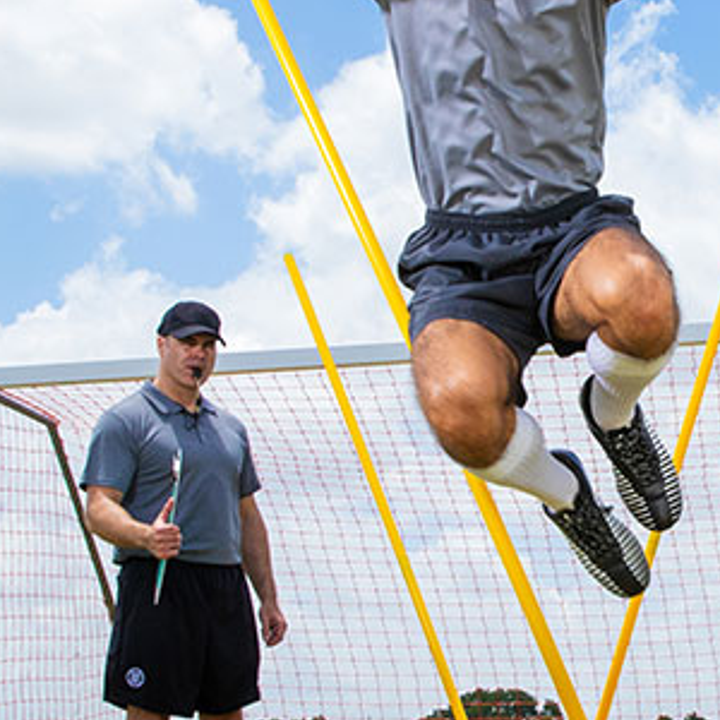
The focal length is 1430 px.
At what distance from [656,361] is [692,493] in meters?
6.17

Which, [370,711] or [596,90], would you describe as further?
[370,711]

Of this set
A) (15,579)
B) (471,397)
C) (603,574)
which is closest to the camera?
(471,397)

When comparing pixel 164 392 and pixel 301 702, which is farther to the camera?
pixel 301 702

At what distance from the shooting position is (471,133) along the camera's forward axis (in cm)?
263

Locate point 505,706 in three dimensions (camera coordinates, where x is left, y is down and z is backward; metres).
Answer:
(-0.88, 2.10, -8.61)

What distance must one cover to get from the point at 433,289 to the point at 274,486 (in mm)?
5724

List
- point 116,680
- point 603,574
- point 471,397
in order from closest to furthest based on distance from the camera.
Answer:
point 471,397, point 603,574, point 116,680

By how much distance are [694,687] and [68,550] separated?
3.69 m

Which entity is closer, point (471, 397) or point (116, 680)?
point (471, 397)

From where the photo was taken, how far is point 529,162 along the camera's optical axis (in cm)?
263

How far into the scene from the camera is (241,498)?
187 inches

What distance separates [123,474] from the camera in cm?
450

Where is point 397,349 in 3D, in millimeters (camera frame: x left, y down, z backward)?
(-173, -50, -6645)

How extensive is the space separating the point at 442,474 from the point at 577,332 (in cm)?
587

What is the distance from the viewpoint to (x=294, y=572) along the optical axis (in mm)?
8229

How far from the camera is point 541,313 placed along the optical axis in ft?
8.49

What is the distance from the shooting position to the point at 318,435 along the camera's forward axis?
318 inches

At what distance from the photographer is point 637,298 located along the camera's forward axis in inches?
91.6

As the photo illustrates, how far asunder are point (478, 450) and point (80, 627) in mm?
5672

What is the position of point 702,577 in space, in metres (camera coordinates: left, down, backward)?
(-2.00, 1.27, -8.29)

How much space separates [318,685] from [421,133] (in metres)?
5.90

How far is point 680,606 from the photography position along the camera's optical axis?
8.26 m
